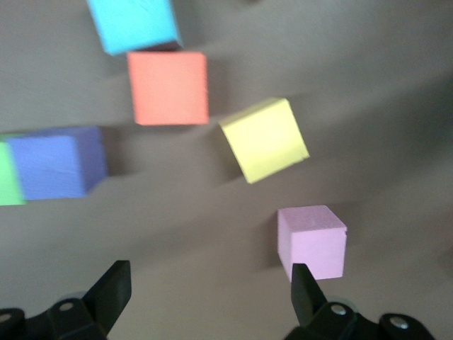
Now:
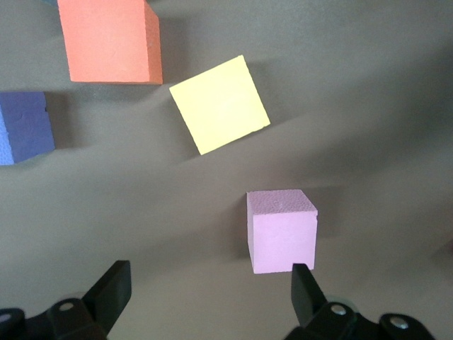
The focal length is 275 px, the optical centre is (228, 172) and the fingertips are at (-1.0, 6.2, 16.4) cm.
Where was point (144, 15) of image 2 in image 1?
[203, 68]
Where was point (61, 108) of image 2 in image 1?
[112, 139]
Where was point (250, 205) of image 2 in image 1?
[284, 222]
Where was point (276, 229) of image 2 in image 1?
[311, 244]
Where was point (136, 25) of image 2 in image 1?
[197, 77]
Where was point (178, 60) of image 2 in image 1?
[220, 96]
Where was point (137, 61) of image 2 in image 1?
[196, 107]
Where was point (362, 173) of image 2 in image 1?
[378, 189]
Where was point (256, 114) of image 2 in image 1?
[297, 148]
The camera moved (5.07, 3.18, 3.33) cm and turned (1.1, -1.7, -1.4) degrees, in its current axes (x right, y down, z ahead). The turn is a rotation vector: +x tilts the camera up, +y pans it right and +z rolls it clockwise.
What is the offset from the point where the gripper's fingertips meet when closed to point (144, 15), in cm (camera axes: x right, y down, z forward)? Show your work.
Match in image 1: (203, 68)
Lens distortion: small
Without the rotation = (203, 68) rotated by (-1.1, 1.7, 1.4) degrees = (214, 74)
Shift in x = 214 - 144 = 70 px
Pixels from centre = 214 - 228 = -14 px
Depth = (focal length * move right - pixels from centre * move ahead) / shift = (275 * 5.07 - (-14) * 3.33) / 70 = (1394.25 - (-46.62)) / 70 = 1440.87 / 70 = 20.6 cm
Right of the camera ~ -6.4 cm
Down from the camera ~ -11.9 cm
Offset = (right, down, depth) - fingertips = (-6.4, -11.9, 20.6) - (-1.0, 6.2, 16.4) = (-5.4, -18.1, 4.2) cm
Between the fingers? no
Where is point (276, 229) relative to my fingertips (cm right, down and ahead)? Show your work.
Match in image 1: (311, 244)
Lens distortion: small
Without the rotation = (311, 244) rotated by (-1.1, 1.7, 1.4) degrees = (319, 253)
Shift in x = 319 - 276 = 43 px
Pixels from centre = 319 - 228 = 91 px
Depth = (focal length * move right - pixels from centre * move ahead) / shift = (275 * 5.07 - 91 * 3.33) / 43 = (1394.25 - 303.03) / 43 = 1091.22 / 43 = 25.4 cm
Right of the camera = (x - centre x) * depth / focal length = (276 - 228) * 25.4 / 275 = 4.4 cm
Down from the camera = (y - centre y) * depth / focal length = (229 - 172) * 25.4 / 275 = 5.3 cm
Offset = (right, down, depth) - fingertips = (4.4, 5.3, 25.4) - (-1.0, 6.2, 16.4) = (5.4, -0.9, 9.0) cm
Between the fingers? no
